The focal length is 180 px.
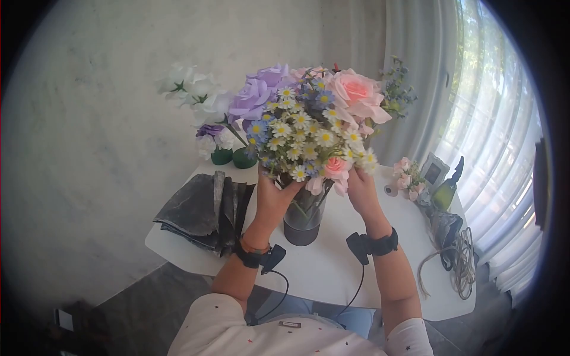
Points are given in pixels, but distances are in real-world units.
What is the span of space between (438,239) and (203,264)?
0.708 meters

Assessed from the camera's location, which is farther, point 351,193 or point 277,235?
point 277,235

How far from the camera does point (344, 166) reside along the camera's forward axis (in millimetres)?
258

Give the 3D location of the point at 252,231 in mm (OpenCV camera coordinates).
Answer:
(-29, 86, 323)

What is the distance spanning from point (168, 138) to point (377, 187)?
0.906 meters

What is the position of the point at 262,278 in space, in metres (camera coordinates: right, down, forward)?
(-0.016, 0.238, 0.414)

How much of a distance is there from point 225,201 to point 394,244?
45.3 cm

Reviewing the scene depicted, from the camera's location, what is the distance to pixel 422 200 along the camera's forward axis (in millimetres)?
443

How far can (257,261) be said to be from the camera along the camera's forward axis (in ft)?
1.090

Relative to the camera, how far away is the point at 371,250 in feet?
0.927

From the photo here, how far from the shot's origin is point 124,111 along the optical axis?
59.3 cm

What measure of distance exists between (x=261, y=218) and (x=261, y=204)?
26 millimetres

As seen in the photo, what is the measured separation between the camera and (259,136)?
0.702ft

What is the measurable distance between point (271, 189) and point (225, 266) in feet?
0.635

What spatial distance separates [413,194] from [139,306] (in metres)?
1.792

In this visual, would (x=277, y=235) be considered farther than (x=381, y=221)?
Yes

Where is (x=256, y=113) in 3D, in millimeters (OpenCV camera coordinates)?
(-17, -93, 229)

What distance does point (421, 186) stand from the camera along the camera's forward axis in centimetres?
45.9

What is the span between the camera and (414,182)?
50.7 cm

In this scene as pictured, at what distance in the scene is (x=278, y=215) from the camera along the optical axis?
31.0cm
